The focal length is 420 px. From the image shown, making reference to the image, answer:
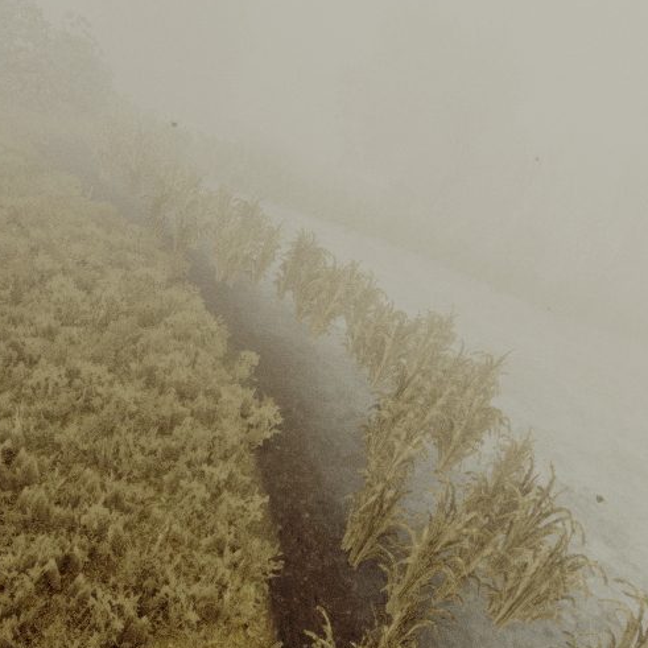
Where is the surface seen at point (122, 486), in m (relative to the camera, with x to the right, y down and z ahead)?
(-2.27, 1.82, 5.02)

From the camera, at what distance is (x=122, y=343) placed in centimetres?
696

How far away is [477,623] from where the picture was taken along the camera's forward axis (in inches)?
220

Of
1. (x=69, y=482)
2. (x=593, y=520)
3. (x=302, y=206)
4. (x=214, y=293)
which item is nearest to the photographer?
(x=69, y=482)

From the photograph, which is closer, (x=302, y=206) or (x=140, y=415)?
(x=140, y=415)

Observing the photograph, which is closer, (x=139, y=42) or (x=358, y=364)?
(x=358, y=364)

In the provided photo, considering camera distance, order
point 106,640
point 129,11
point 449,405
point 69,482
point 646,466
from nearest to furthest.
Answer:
point 106,640 → point 69,482 → point 449,405 → point 646,466 → point 129,11

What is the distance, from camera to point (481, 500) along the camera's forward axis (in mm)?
6324

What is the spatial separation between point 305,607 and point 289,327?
6.72m

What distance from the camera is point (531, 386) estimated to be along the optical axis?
546 inches

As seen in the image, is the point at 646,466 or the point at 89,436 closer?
the point at 89,436

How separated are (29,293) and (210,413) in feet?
12.6

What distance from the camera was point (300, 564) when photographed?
538cm

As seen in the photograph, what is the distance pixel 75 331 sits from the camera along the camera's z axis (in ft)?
23.3

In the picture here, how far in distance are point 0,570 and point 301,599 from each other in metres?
2.95

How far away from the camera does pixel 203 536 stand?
5.24 m

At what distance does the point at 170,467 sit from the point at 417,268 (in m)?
19.1

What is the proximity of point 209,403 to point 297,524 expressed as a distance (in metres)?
2.30
